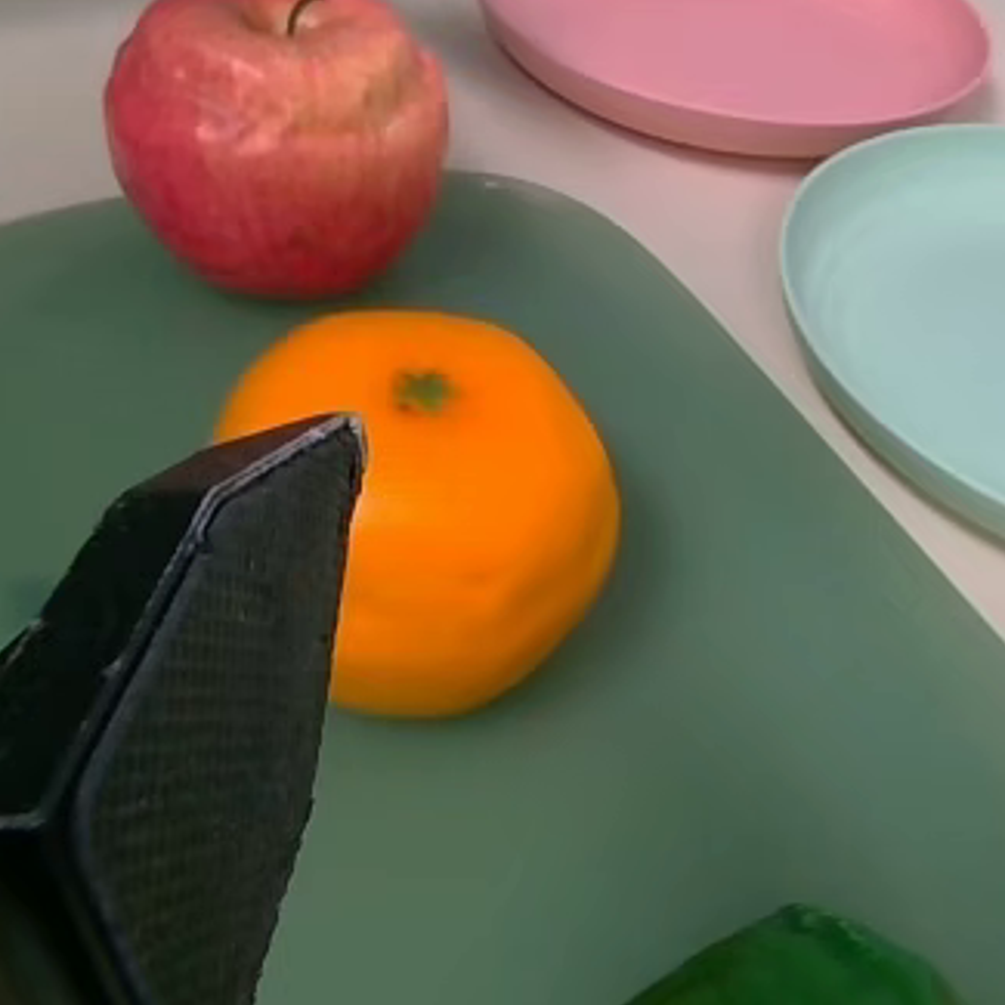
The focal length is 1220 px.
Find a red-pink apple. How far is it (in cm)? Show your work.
Pixel: (273, 103)
Edges: (109, 134), (446, 134)
Size in pixels = 446 - 109 = 337 px
Physical size: about 7.6 cm
Depth = focal length * physical size / size in pixels = 1220 * 7.6 / 337 = 27.5 cm
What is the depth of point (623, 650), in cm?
24.4
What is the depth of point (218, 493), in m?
0.08
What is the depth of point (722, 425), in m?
0.30
